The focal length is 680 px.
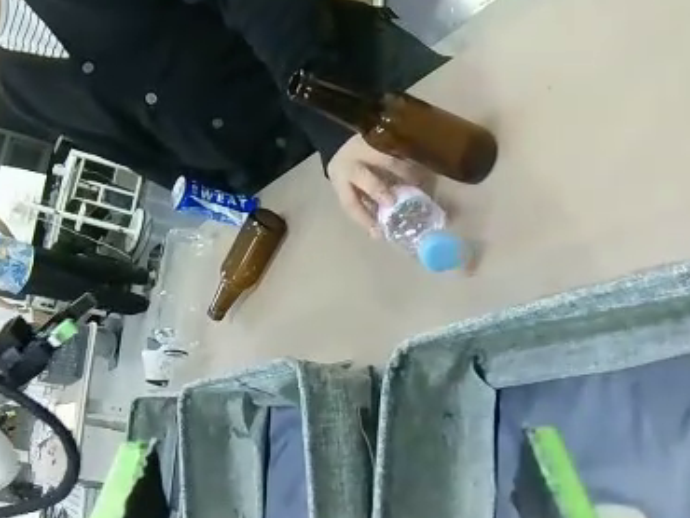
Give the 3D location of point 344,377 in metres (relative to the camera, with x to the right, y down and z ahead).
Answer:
(-0.001, 0.106, 0.595)

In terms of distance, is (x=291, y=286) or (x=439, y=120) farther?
(x=291, y=286)

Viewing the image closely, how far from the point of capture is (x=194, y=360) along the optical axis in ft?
3.66

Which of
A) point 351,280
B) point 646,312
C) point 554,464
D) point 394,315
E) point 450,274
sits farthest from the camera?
point 351,280

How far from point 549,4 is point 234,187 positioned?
652mm

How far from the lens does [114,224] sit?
16.608ft

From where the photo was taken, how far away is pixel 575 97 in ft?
1.68

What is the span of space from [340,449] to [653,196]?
328mm

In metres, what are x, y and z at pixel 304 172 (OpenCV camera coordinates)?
(-0.054, -0.118, 0.905)

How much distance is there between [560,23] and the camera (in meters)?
0.54

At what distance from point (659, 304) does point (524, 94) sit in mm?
268

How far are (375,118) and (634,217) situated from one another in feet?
0.71

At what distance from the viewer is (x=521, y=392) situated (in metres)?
0.49

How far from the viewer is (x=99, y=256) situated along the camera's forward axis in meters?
4.60

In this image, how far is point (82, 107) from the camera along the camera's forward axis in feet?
2.98

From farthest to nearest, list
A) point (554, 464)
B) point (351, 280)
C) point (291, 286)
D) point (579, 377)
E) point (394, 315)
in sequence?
point (291, 286) → point (351, 280) → point (394, 315) → point (579, 377) → point (554, 464)

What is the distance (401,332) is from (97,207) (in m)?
4.88

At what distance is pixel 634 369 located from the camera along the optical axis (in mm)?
404

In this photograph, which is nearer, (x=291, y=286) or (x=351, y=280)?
(x=351, y=280)

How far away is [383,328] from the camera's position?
2.202ft

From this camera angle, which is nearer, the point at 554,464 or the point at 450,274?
the point at 554,464

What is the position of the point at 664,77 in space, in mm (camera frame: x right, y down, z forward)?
(232, -131, 436)

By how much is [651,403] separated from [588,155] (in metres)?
0.20
